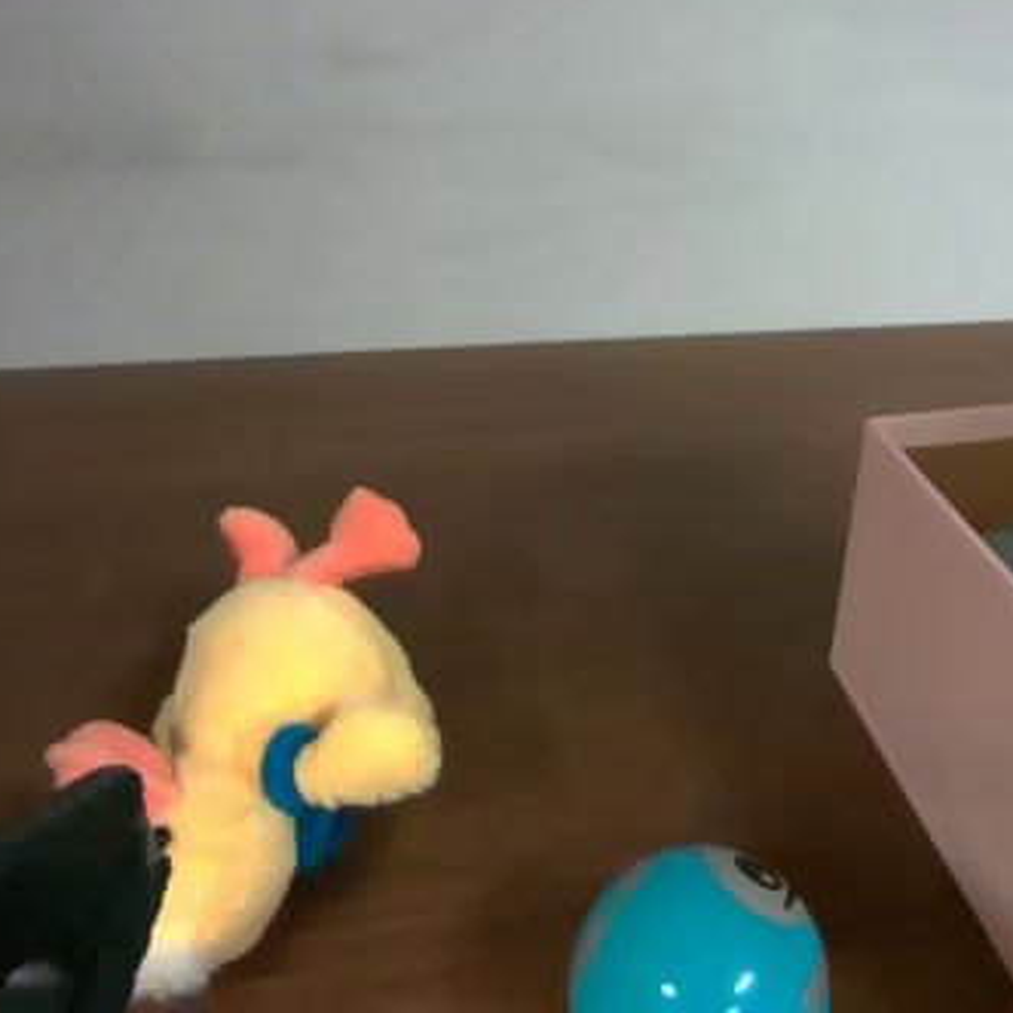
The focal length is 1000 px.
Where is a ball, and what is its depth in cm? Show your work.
Location: (702, 938)
Endpoints: (583, 928), (815, 928)
Size in the image = 815 − 583 = 232 px
Actual size ≈ 5.1 cm
Distance = focal length × actual size / size in the image = 1000 × 5.1 / 232 = 22.0 cm
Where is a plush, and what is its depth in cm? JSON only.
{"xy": [292, 726], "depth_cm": 26.7}
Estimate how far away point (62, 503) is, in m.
0.461
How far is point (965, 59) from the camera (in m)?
0.593
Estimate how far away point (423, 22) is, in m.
0.536
